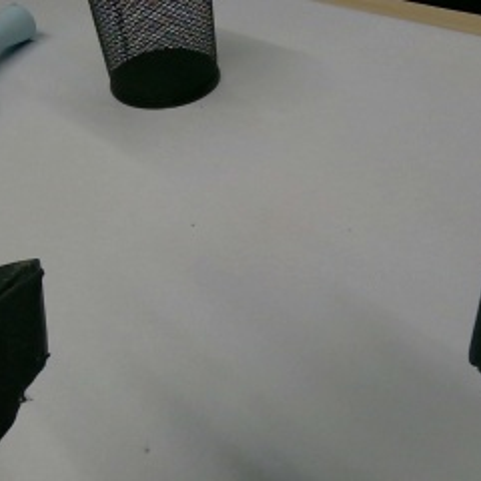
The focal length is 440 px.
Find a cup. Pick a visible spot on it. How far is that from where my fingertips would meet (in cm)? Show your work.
Where the fingertips would meet: at (247, 274), depth: about 11.2 cm
Cup: at (157, 33), depth: about 27.6 cm
Forward = object depth - fingertip depth = 27.6 - 11.2 = 16.4 cm
Right of the fingertips: about -4.4 cm
Down from the fingertips: about -14.1 cm
Straight-line distance = sqrt(forward^2 + right^2 + down^2) = sqrt(16.4^2 + (-4.4)^2 + (-14.1)^2) = 22.1 cm
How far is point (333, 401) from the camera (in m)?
0.158
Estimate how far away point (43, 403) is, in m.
0.168
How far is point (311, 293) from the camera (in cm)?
19.0
